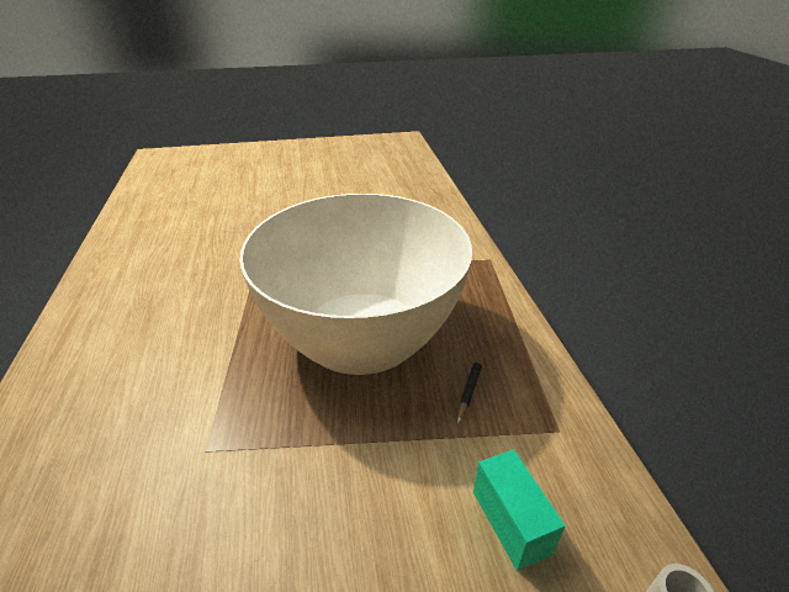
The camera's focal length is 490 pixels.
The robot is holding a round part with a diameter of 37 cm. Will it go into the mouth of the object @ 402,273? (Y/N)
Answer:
N
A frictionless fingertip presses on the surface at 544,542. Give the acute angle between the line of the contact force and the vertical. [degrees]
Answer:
90
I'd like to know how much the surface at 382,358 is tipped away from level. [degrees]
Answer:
64
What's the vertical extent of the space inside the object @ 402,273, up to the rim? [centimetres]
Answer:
13
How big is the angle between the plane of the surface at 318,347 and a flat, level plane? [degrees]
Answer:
71
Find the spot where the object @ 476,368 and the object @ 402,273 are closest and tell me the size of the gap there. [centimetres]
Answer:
6
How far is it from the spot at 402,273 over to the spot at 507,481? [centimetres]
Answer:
33
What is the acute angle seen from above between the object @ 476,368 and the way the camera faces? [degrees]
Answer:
21
